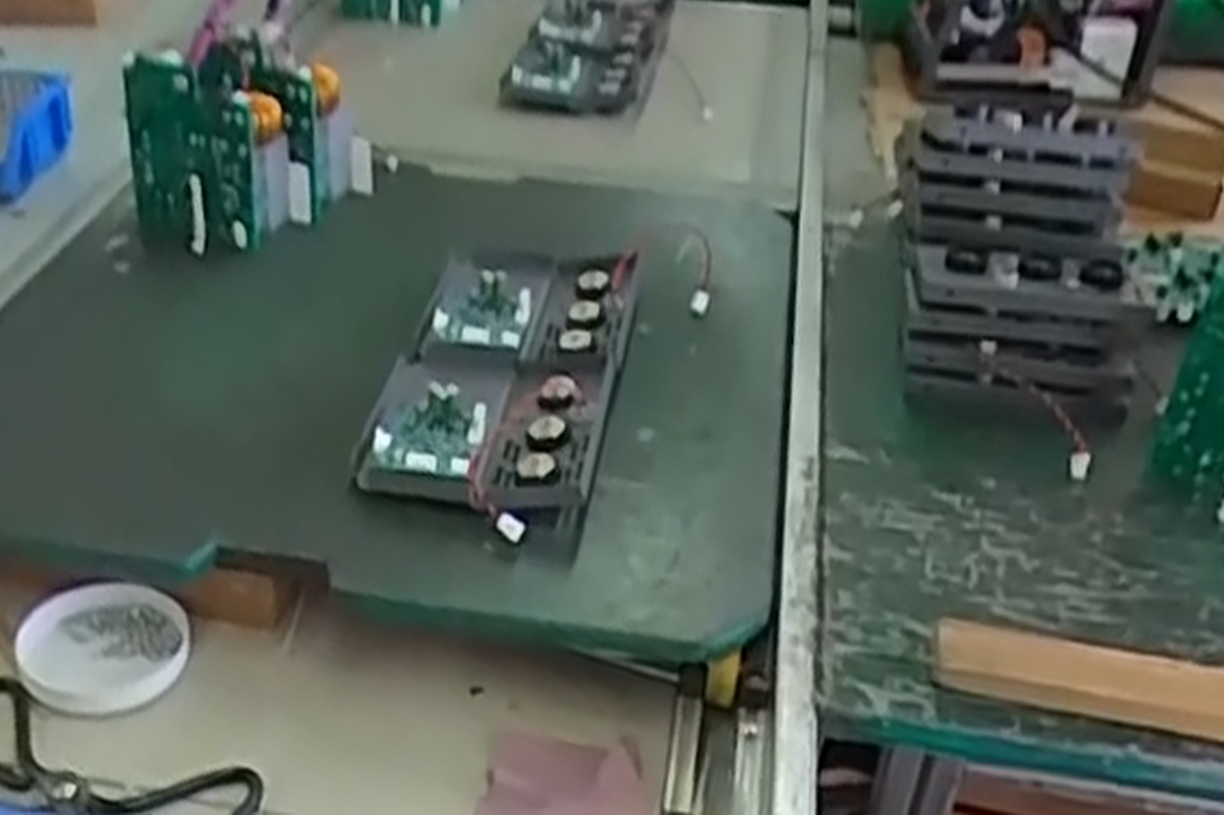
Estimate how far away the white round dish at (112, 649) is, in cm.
87.4
